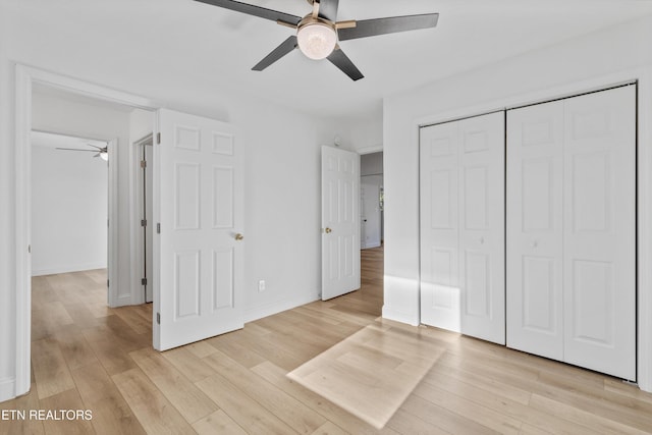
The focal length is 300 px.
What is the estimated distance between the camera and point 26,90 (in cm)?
207

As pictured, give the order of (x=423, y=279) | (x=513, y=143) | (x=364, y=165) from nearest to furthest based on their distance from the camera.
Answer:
(x=513, y=143), (x=423, y=279), (x=364, y=165)

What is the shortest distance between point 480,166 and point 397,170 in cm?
83

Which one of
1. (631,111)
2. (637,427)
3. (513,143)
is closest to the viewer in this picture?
(637,427)

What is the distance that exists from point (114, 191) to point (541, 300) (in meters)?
4.90

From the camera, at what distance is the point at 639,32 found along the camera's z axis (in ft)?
6.81

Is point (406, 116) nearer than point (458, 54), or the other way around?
point (458, 54)

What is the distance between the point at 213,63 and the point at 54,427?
2782 millimetres

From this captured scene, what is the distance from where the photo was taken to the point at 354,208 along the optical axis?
4531mm

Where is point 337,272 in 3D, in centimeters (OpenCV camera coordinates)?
(17, 78, 427)

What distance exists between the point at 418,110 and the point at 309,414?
9.46 feet

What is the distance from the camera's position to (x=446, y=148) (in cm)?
300

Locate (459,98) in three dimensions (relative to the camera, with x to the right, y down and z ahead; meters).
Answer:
(1.29, -1.14, 2.89)

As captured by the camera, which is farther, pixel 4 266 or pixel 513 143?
pixel 513 143

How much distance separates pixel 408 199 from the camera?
325cm

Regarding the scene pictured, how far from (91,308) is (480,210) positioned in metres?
4.68

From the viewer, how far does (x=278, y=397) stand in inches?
77.0

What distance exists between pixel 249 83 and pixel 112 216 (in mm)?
2567

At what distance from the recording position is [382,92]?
331 centimetres

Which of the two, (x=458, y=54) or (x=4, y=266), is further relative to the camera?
(x=458, y=54)

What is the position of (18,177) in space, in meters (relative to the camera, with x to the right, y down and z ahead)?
(-2.05, -0.27, 2.01)

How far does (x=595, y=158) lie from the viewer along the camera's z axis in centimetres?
224

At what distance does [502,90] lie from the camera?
2643 mm
